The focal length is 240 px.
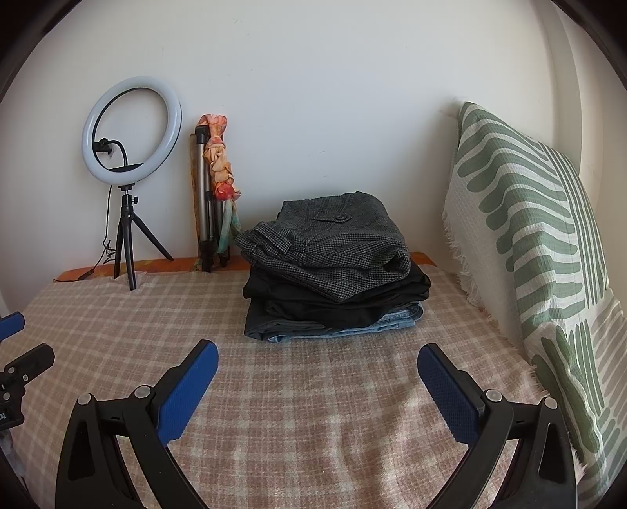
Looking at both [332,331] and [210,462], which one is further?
[332,331]

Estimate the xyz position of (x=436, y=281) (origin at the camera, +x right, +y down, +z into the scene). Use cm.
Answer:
(25.3, 2.2, 46.4)

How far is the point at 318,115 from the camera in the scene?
0.42m

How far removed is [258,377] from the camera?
26.4cm

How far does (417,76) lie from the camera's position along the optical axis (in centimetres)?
37.4

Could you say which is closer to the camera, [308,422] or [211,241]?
[308,422]

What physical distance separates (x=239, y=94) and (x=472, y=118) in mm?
498

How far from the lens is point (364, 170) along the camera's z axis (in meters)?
0.49

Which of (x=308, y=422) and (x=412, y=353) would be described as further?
(x=412, y=353)

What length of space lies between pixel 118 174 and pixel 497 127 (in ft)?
2.65

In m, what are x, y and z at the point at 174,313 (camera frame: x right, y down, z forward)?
(-0.238, 0.071, 0.354)

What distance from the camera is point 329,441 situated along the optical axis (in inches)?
7.69

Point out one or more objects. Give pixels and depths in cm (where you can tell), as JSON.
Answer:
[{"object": "green-patterned pillow", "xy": [528, 243]}, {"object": "stacked pants", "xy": [332, 266], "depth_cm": 28.4}, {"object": "blanket", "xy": [314, 410], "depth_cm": 22.9}, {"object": "bed", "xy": [314, 390], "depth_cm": 25.1}]

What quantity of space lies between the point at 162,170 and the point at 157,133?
88 millimetres

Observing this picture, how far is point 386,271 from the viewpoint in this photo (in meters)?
0.27

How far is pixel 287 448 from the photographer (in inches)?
7.36

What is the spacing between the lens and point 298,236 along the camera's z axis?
0.992ft

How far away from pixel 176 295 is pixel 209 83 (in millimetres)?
434
